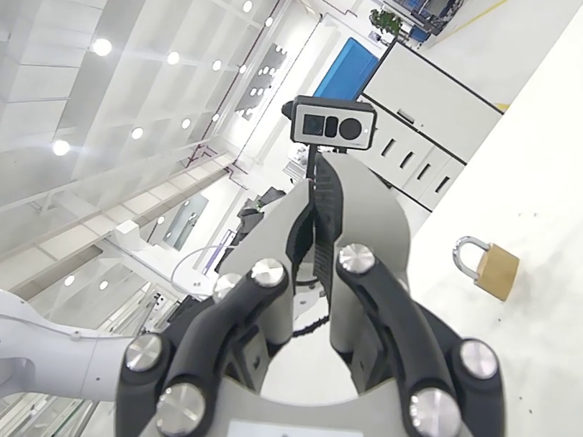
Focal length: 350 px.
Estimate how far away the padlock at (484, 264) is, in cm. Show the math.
Actual size ≈ 4.2 cm
Opposite edges: (474, 283), (495, 245)
Size in the image = √((495 - 474)² + (283 - 245)²) = 43 px
Depth = focal length × actual size / size in the image = 350 × 4.2 / 43 = 34.2 cm
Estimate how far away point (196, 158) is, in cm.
684.7
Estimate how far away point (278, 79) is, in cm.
638.6
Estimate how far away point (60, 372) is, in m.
0.47
